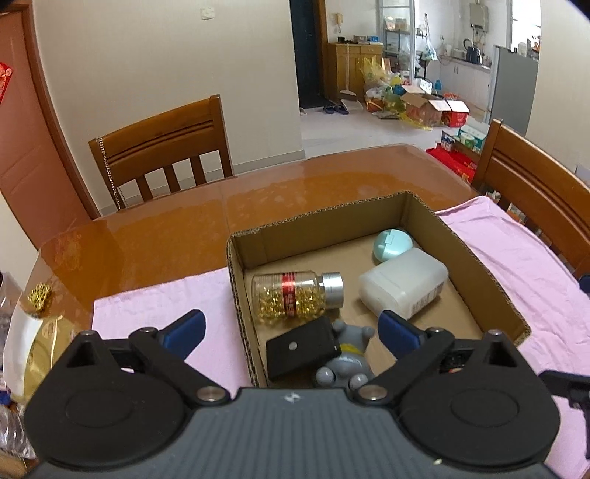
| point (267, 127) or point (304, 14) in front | Point (267, 127). |
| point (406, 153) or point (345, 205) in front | Point (345, 205). |
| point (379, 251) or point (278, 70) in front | Point (379, 251). |
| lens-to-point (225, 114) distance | 1.75 metres. |
